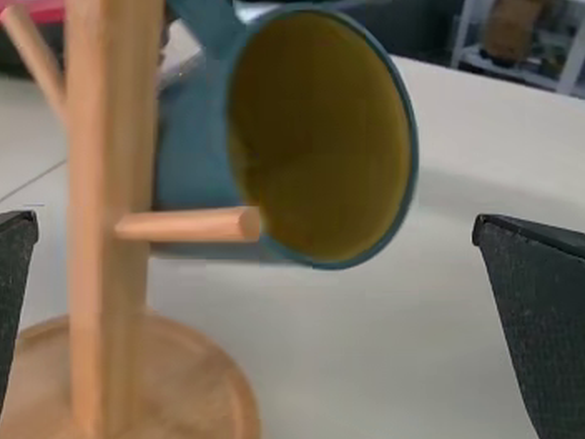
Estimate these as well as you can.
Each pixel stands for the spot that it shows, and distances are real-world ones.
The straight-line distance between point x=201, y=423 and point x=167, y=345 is 4.6cm.
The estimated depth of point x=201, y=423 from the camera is 27.7cm.
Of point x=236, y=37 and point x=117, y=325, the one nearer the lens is point x=236, y=37.
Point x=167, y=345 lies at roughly 30.9cm from the camera.
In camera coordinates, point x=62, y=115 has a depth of 18.9cm.
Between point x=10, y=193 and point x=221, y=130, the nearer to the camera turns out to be point x=221, y=130.
